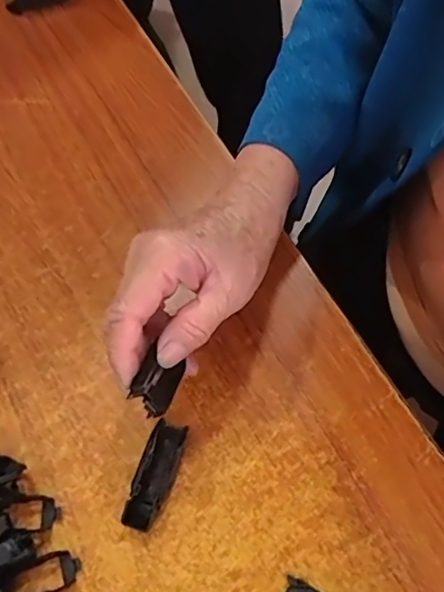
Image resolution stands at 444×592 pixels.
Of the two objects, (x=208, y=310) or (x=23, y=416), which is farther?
(x=23, y=416)

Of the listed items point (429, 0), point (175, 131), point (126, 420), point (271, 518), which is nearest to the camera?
point (429, 0)

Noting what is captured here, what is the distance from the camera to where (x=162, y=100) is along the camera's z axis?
47.5cm

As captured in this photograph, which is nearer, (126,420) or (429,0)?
(429,0)

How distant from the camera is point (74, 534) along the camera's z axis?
326 millimetres

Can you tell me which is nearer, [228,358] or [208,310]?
[208,310]

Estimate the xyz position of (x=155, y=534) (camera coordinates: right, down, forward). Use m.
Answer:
(-0.041, 0.148, 0.322)

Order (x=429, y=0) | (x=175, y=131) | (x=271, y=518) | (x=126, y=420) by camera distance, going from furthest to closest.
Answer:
(x=175, y=131) > (x=126, y=420) > (x=271, y=518) > (x=429, y=0)

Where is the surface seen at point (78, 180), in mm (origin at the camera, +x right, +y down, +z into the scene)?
(-112, -89, 441)

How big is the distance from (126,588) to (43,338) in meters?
0.18

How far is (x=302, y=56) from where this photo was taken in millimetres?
368

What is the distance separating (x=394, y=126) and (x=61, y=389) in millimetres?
281

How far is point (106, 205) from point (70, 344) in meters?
0.12

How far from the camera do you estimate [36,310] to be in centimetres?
39.5

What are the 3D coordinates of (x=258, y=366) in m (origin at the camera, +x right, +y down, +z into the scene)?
(0.025, 0.049, 0.364)

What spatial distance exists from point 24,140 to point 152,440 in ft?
0.91

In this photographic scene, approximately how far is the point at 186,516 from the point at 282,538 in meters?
0.06

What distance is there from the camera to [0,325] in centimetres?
39.3

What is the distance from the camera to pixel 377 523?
1.030ft

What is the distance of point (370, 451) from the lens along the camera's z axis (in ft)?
1.09

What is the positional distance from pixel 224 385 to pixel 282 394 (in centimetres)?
4.0

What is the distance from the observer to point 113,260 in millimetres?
410

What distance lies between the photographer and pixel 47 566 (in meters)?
0.32
